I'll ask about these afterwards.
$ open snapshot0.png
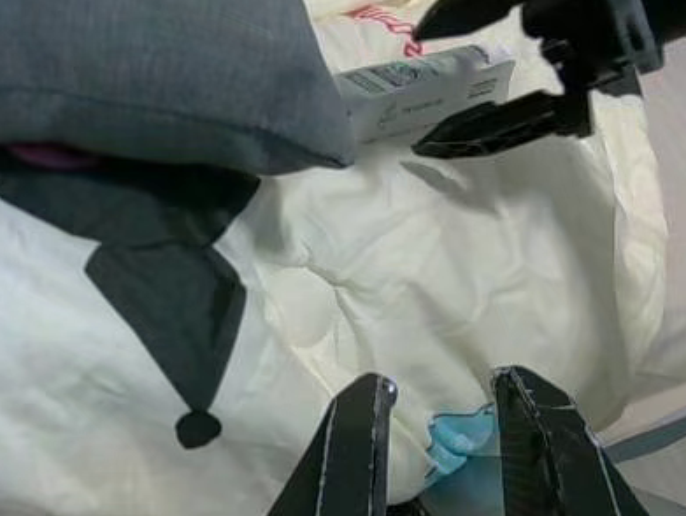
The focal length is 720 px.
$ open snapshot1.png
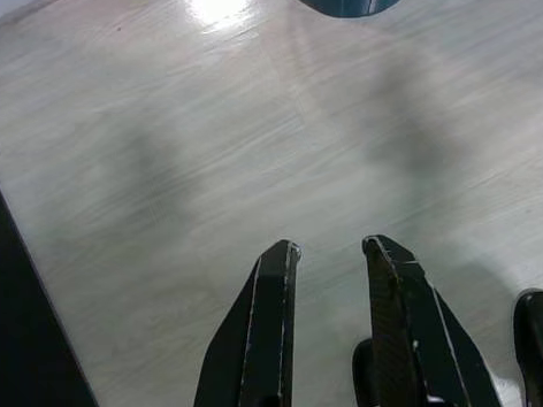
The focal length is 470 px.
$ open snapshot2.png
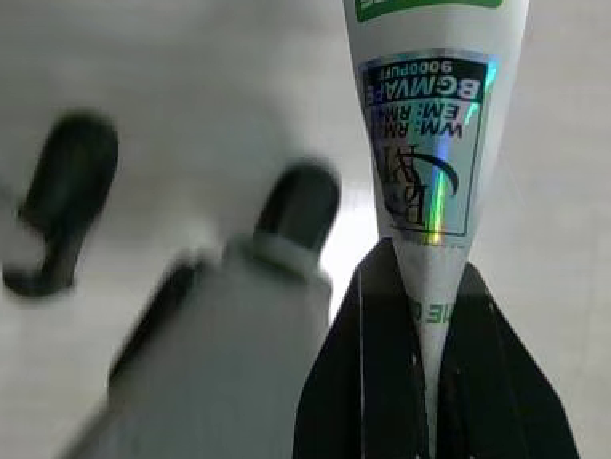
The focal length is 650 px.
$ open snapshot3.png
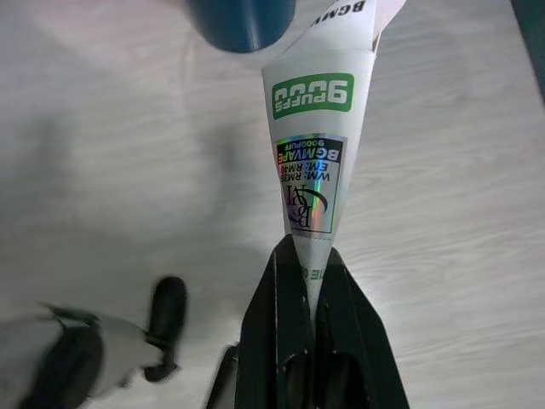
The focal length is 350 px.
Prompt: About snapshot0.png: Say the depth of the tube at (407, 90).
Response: roughly 14.1 in

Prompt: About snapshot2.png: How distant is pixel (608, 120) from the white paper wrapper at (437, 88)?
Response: roughly 24.7 in

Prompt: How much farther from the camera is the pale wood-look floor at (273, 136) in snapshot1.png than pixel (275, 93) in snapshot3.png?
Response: 24.5 in

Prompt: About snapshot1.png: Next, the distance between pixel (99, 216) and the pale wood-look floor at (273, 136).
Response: roughly 11.5 in

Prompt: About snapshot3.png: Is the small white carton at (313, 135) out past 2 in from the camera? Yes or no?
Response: yes

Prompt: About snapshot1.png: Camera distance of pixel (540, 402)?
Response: roughly 22.8 in

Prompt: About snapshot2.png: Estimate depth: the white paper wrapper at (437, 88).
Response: roughly 2.9 in

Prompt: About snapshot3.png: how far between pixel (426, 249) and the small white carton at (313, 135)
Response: roughly 25.1 in

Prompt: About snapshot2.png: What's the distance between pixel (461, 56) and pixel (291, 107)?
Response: roughly 22.8 in

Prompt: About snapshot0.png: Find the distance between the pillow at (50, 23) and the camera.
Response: roughly 9.0 in

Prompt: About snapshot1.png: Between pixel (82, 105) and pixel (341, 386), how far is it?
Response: roughly 22.8 in

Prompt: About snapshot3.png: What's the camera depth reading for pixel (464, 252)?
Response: roughly 25.2 in

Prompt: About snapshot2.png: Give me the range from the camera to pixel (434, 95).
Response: roughly 2.9 in

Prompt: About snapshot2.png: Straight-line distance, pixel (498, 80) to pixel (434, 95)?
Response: roughly 0.3 in

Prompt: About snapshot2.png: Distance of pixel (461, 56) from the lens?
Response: roughly 2.9 in

